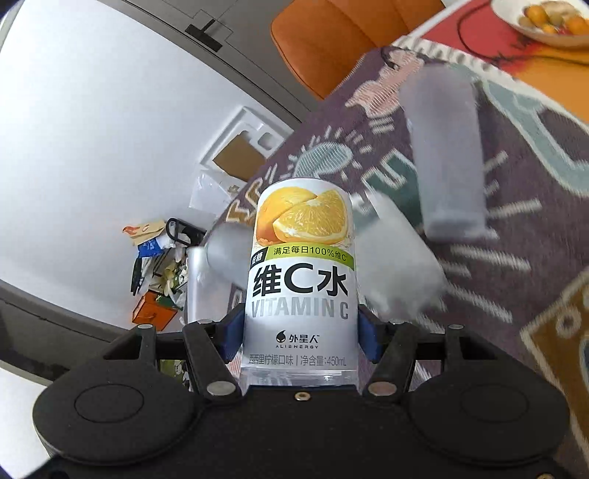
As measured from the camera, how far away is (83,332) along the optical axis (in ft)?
6.269

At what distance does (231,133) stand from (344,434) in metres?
1.657

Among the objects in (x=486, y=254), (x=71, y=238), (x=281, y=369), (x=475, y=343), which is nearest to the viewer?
(x=475, y=343)

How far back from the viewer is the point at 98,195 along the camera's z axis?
1.443 m

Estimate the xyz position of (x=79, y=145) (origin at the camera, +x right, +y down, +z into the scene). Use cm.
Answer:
(-136.2, -60.4, 118.1)

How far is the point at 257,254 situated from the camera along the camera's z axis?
0.417 ft

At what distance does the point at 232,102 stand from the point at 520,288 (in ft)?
5.242

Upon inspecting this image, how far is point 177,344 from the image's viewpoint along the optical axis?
0.086 meters

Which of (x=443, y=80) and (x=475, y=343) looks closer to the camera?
(x=475, y=343)

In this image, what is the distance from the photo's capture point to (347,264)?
12.3 centimetres

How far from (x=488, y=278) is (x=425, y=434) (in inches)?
7.23

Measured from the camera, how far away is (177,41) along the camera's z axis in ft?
3.395

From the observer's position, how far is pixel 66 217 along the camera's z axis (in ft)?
4.670

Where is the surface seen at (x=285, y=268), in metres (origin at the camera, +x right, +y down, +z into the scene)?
(-0.007, 0.010, 0.117)

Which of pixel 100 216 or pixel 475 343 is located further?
pixel 100 216

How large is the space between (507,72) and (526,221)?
21.1 centimetres

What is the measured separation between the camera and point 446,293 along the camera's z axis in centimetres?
19.9

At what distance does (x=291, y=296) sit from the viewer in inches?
4.37

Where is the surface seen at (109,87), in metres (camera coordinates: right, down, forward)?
(-1.071, -0.870, 1.051)

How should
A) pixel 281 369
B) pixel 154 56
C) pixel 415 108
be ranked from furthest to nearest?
pixel 154 56
pixel 415 108
pixel 281 369

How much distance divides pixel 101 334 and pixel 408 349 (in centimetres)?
288.8

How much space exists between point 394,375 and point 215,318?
1.181 ft

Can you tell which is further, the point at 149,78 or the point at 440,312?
the point at 149,78
